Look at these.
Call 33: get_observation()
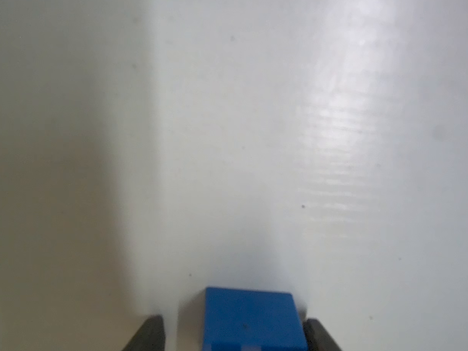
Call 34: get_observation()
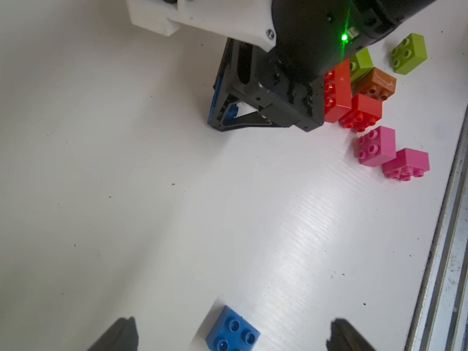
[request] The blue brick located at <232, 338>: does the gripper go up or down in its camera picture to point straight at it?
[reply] down
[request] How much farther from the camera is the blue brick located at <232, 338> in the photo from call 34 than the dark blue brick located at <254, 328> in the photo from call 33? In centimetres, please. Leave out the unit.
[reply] 13
